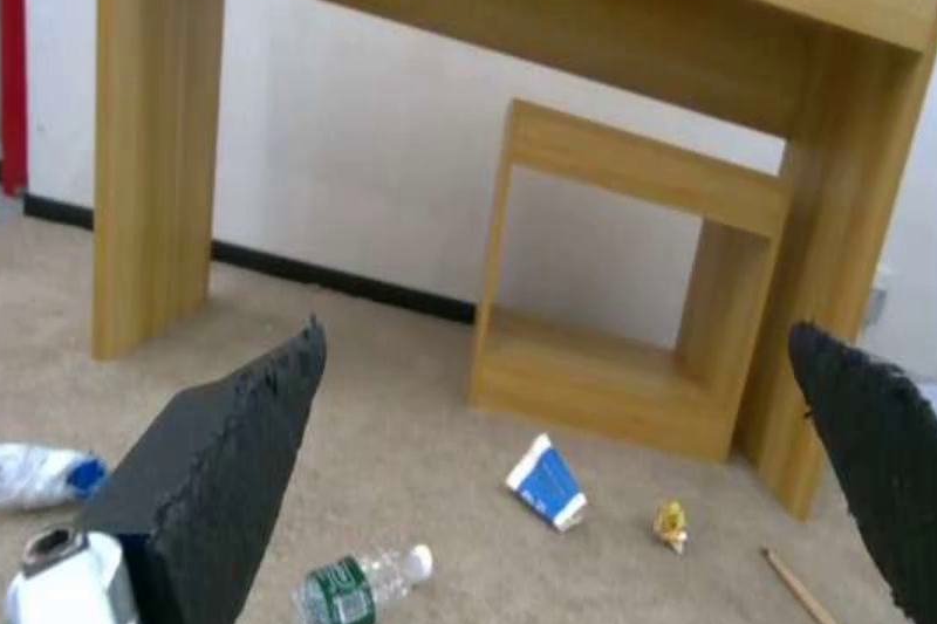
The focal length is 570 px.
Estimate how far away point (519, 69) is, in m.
1.57
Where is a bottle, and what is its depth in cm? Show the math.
Location: (355, 597)
Opposite edges: (296, 620), (434, 564)
Span in the image = √((434 - 296)² + (620 - 564)²) = 149 px
Physical span ≈ 16.7 cm
Depth = focal length × physical span / span in the image = 570 × 16.7 / 149 = 63.9 cm
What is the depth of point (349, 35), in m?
1.53
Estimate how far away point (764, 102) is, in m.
1.32
